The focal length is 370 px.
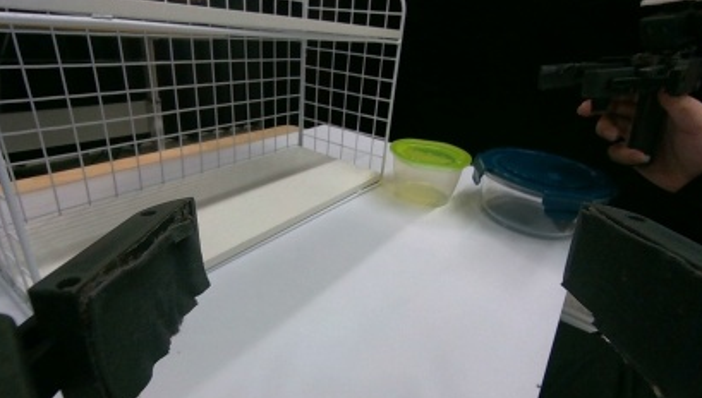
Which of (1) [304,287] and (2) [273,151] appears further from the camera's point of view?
(2) [273,151]

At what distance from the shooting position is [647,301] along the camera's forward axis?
0.239ft

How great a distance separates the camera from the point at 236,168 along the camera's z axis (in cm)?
48.2

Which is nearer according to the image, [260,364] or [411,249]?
[260,364]

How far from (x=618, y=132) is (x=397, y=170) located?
24.1 cm

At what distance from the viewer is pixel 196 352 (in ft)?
0.78

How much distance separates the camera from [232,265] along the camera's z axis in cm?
32.2

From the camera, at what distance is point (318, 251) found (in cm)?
35.6

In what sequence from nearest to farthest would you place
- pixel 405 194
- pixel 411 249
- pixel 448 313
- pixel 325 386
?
1. pixel 325 386
2. pixel 448 313
3. pixel 411 249
4. pixel 405 194

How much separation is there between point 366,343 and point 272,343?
0.07 m

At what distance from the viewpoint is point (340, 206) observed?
0.45m

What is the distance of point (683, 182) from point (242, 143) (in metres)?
0.56

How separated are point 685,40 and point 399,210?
0.31 m

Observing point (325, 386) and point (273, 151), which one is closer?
point (325, 386)

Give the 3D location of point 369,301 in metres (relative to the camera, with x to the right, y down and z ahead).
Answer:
(0.015, 0.082, 0.299)

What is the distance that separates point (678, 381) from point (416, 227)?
0.35 m

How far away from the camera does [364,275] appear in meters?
0.33

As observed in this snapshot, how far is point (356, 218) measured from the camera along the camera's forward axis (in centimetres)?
42.3

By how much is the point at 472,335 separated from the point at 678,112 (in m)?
0.29

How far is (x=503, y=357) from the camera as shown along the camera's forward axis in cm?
26.0

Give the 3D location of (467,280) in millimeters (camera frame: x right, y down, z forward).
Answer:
(106, 74, 339)

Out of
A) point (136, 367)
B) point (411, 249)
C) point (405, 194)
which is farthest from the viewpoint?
point (405, 194)

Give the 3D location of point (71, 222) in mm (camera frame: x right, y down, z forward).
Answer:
(-254, 21, 332)
